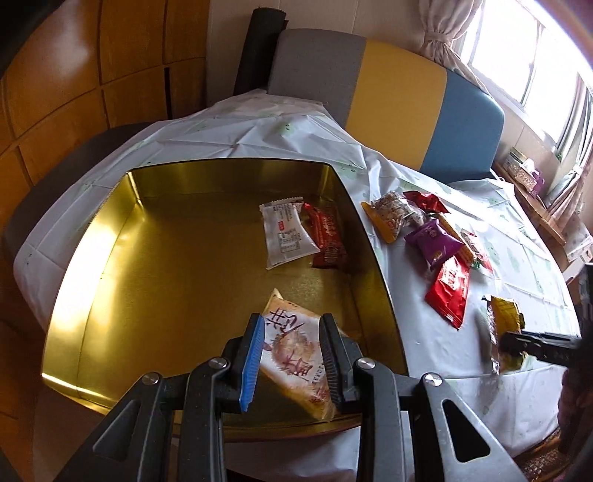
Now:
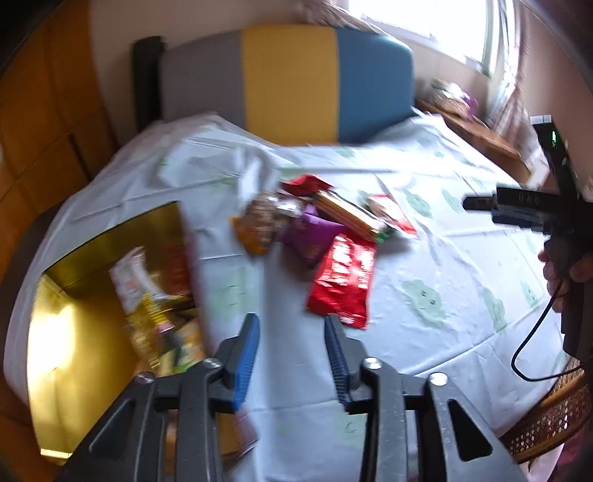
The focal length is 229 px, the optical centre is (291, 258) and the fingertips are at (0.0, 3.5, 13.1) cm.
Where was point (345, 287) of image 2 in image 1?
[454, 292]
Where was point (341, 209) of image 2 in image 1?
[454, 232]
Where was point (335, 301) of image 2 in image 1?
[446, 300]
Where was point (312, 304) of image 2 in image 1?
[430, 297]
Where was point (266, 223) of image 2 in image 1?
[401, 219]
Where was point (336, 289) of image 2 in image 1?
[448, 291]
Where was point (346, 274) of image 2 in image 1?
[454, 282]
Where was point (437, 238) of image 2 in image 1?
[502, 284]
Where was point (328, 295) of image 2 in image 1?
[443, 294]
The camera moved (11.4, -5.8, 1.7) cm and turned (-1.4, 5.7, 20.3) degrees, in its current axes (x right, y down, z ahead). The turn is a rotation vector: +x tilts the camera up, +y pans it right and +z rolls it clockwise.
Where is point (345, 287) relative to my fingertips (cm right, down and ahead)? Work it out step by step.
Same point in image 1: (454, 292)
Lens distortion: too large to triangulate
Depth ≈ 21.3 cm
Right of the camera ≈ 5.2 cm
Down from the camera ≈ 2.7 cm
Offset = (right, down, depth) - fingertips = (5.2, 2.7, 21.3) - (0.0, 3.5, 13.1) = (5.2, -0.8, 8.2) cm
Would the fingertips close on that exact spot? no
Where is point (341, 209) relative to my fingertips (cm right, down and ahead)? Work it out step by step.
Same point in image 1: (454, 232)
Lens distortion: too large to triangulate
Depth ≈ 26.0 cm
Right of the camera ≈ 6.0 cm
Down from the camera ≈ -5.8 cm
Offset = (right, down, depth) - fingertips = (6.0, -5.8, 26.0) - (0.0, 3.5, 13.1) = (6.0, -9.3, 12.9) cm
Would the fingertips close on that exact spot? no
